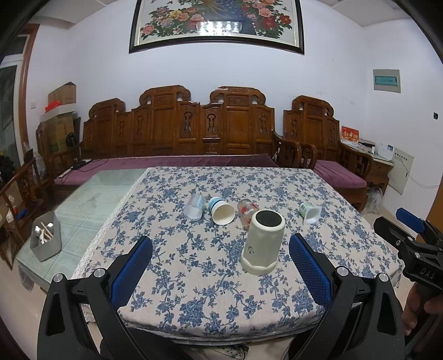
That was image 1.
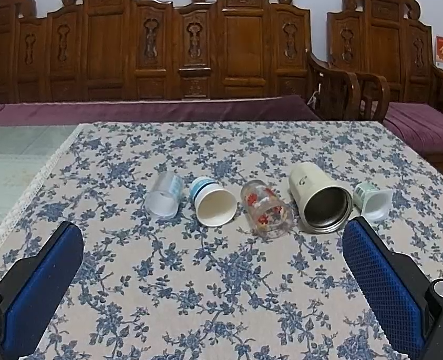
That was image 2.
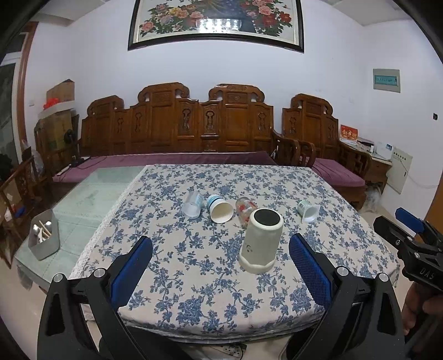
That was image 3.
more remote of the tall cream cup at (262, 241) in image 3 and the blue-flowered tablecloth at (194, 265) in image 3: the blue-flowered tablecloth
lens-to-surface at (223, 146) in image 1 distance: 60.7 in
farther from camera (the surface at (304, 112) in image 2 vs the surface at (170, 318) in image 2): the surface at (304, 112) in image 2
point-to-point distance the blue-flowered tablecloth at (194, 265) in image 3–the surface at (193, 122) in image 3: 54.2 in
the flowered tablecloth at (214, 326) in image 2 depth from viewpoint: 14.9 in
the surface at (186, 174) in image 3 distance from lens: 32.2 in
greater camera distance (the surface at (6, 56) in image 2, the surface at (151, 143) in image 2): the surface at (6, 56) in image 2
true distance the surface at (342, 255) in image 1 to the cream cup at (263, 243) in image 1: 11.3 in
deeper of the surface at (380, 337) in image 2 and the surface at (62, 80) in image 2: the surface at (62, 80) in image 2
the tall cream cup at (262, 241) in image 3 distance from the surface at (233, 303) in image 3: 5.6 in
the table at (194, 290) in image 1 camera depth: 12.2 in
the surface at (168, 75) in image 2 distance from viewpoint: 60.0 in
